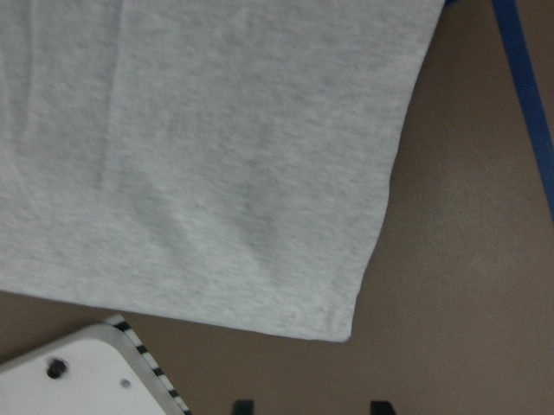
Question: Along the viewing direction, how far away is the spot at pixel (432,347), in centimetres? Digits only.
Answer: 24.9

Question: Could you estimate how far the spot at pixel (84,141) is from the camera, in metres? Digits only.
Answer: 0.216

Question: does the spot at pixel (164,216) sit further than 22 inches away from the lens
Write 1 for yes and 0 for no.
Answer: 0

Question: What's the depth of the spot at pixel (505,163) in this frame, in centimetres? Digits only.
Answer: 21.3

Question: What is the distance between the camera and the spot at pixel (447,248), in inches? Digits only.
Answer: 9.0

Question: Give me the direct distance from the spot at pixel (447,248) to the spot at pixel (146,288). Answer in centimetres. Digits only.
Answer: 18.0

